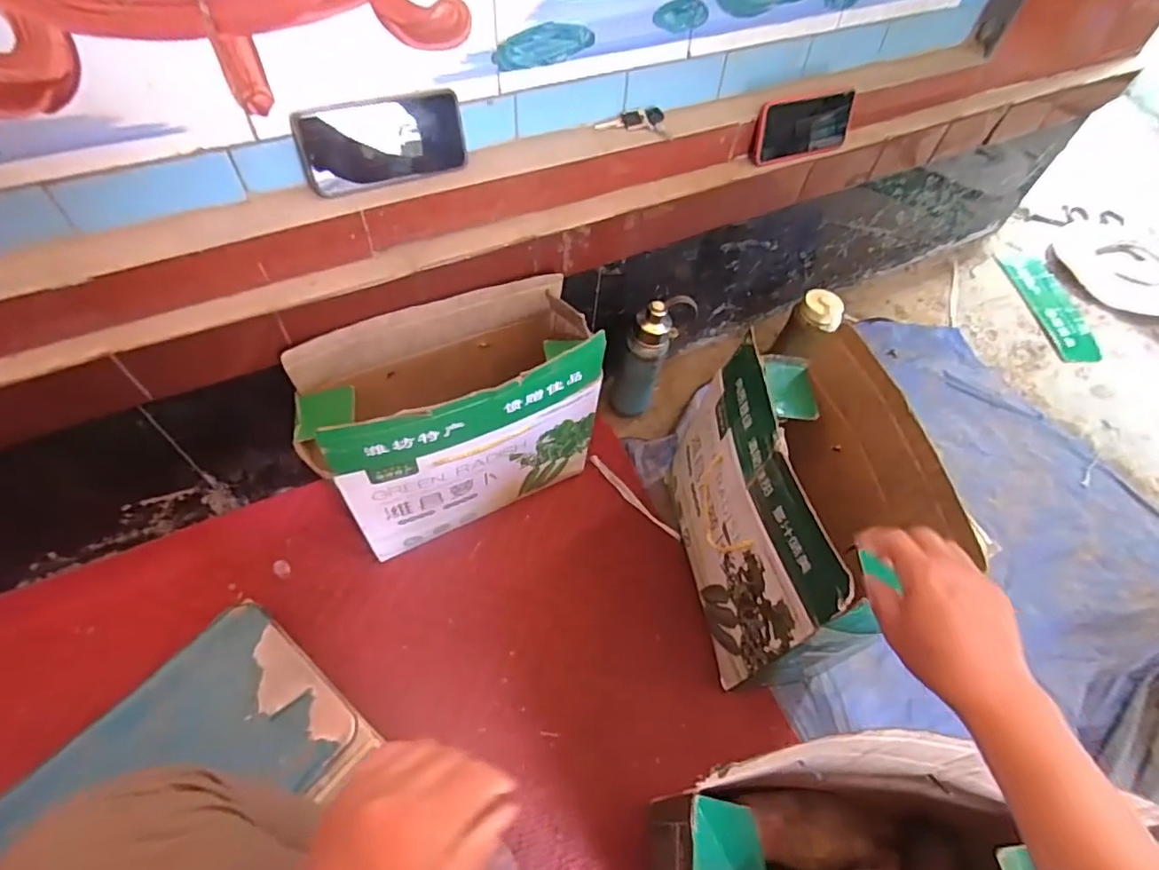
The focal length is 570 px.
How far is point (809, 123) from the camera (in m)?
0.78
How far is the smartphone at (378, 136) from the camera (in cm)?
58.9
